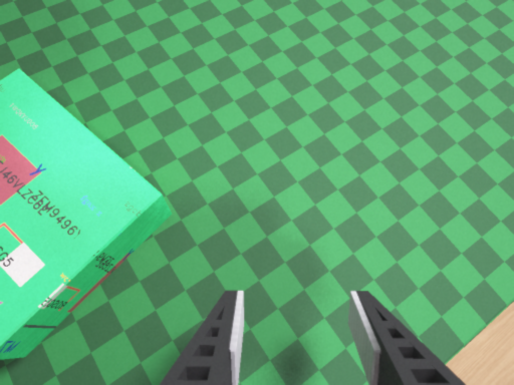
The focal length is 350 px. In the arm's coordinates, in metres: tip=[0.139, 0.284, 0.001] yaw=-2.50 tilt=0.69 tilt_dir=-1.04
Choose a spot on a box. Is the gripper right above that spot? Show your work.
Box: pixel (59, 214)
Spot straight below the gripper: (285, 311)
Offset right in the image ≈ -0.093 m
Offset up in the image ≈ 0.034 m
Image right, in the arm's axes = (cos(yaw), sin(yaw)) = (cos(-2.50), sin(-2.50)) = (-0.801, -0.598)
Image up, in the arm's axes = (-sin(yaw), cos(yaw)) = (0.598, -0.801)
Move = offset right * image right + offset up * image up = -0.093 * (-0.801, -0.598) + 0.034 * (0.598, -0.801) = (0.095, 0.028) m
Target = tip + move = (0.139, 0.284) + (0.095, 0.028) = (0.234, 0.312) m
Distance to move = sqrt(0.095^2 + 0.028^2) = 0.099 m
Lined up (within 0.02 m)? 0.099 >= 0.02, so no
